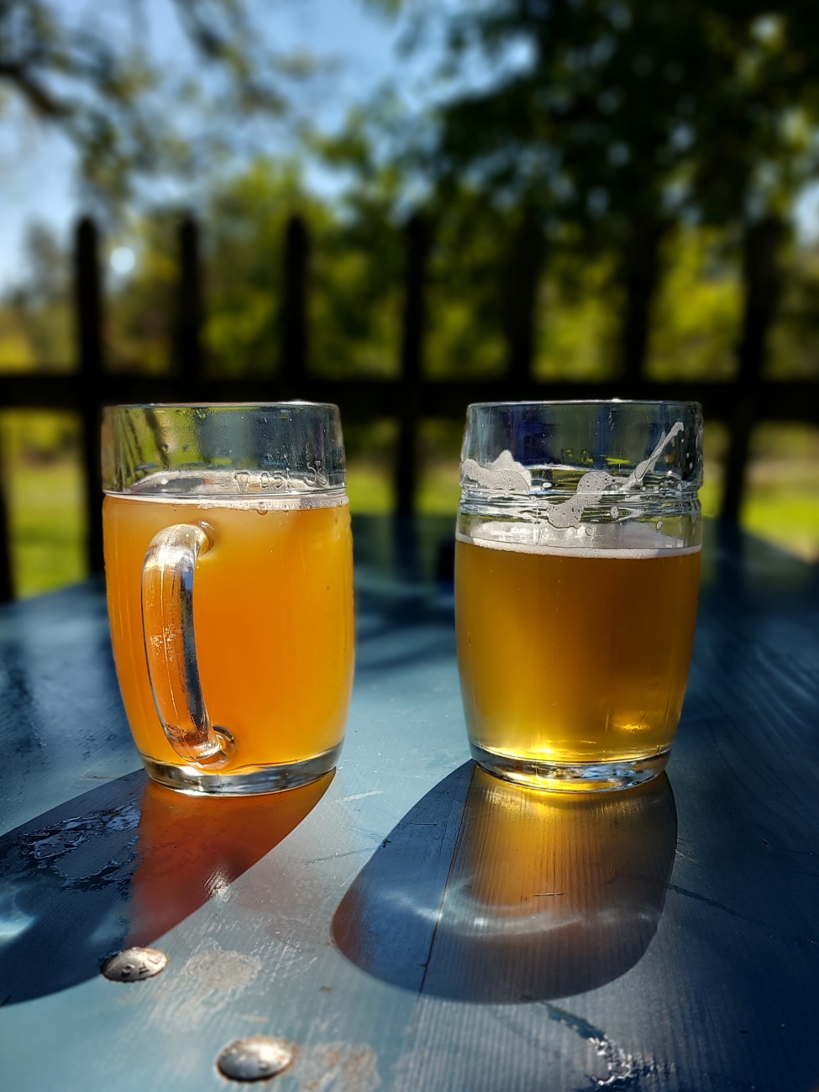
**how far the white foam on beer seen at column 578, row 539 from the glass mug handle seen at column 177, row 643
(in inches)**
5.5 in.

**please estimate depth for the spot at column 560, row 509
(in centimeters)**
47.8 cm.

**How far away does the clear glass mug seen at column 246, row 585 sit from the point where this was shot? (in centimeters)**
46.3 cm.

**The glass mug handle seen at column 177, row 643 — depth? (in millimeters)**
439 mm.

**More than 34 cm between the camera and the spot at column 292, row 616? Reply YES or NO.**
YES.

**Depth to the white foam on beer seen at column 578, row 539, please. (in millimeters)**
477 mm.

